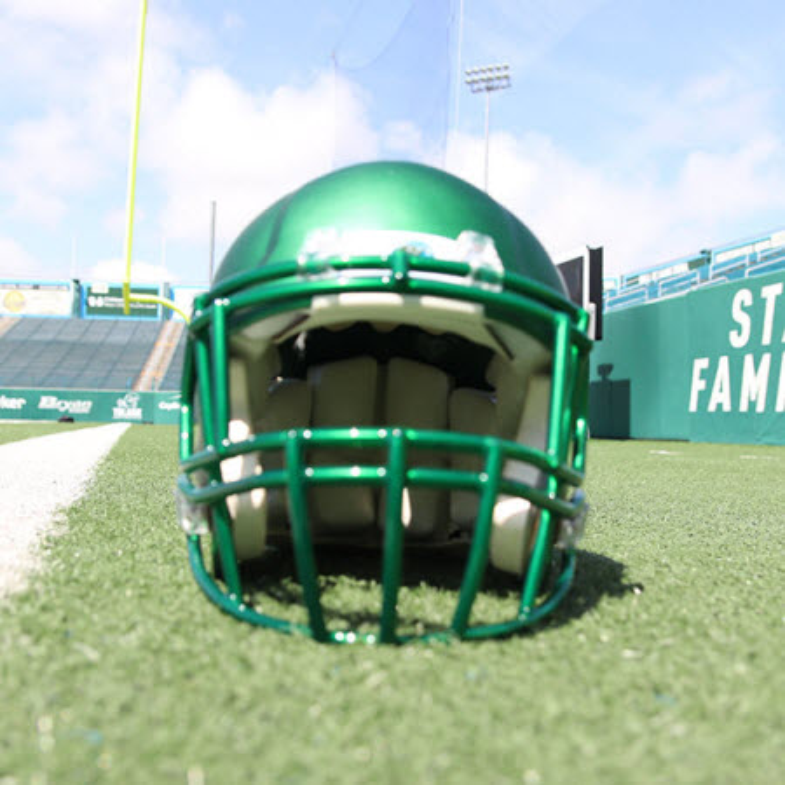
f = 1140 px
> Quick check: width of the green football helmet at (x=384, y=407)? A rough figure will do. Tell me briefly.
It's about 22 cm across.
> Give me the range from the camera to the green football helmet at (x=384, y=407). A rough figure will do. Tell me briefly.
Approximately 68 cm.
